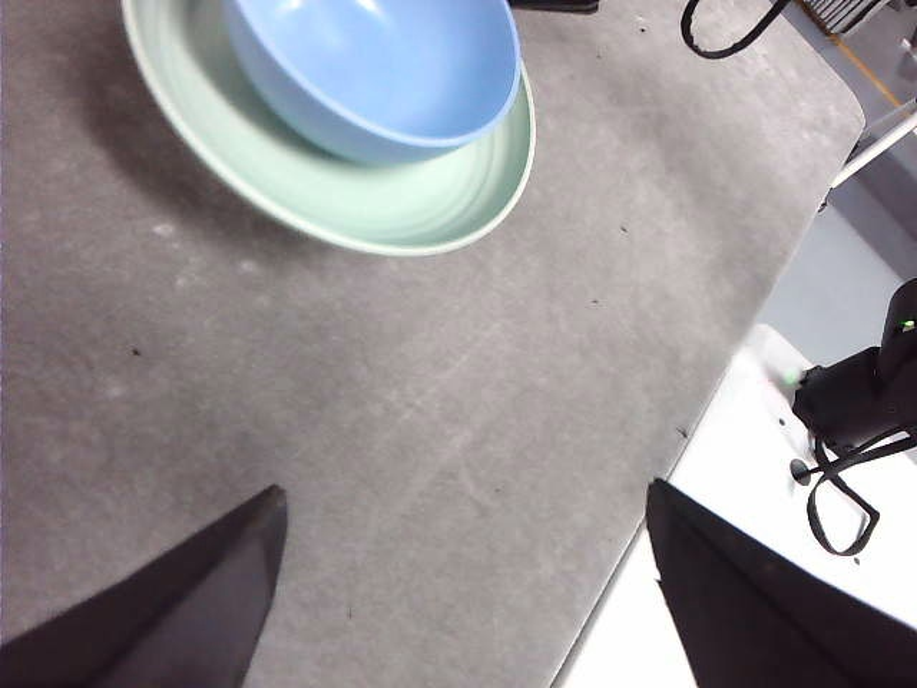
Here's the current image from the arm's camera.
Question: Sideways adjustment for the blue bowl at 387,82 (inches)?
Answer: Left by 1.9 in.

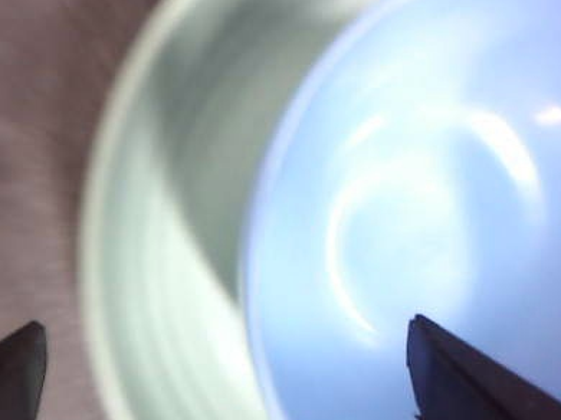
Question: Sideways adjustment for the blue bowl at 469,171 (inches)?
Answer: Right by 2.8 in.

